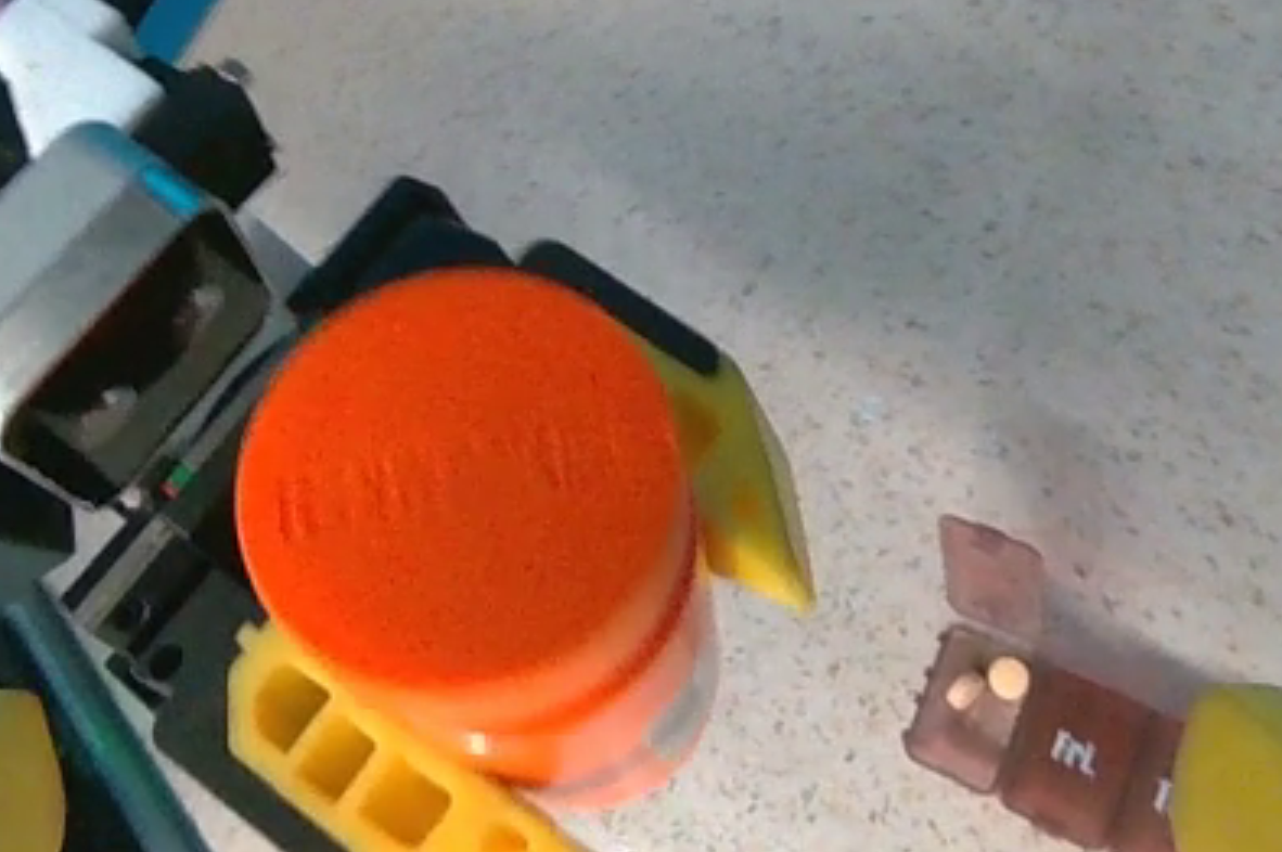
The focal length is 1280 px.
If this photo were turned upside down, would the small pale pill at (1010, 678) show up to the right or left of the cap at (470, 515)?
left

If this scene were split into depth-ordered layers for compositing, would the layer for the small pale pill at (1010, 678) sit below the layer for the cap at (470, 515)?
yes

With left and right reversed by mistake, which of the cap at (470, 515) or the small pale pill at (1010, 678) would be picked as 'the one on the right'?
the cap

